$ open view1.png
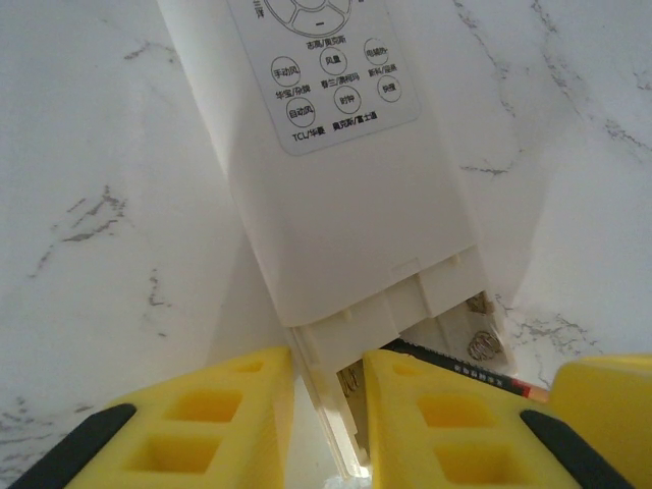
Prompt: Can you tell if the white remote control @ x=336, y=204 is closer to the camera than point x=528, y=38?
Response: Yes.

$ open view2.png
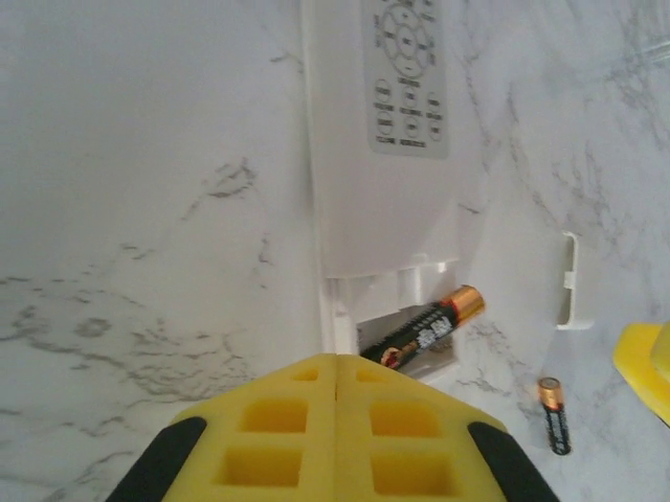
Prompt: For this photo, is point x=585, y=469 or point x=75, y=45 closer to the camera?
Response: Point x=75, y=45.

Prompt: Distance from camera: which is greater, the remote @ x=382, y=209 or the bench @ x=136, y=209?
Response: The remote.

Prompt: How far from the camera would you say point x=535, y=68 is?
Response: 21.0cm.

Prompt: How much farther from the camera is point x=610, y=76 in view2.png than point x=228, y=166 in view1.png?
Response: 21.1cm.

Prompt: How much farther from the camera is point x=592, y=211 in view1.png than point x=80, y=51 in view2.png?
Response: 5.9cm.

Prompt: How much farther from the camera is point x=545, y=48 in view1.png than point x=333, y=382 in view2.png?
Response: 5.9cm.

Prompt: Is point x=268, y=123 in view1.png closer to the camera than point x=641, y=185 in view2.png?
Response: Yes.

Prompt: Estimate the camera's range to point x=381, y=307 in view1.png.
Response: 8.8cm.

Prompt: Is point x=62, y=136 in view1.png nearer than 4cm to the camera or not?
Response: No.

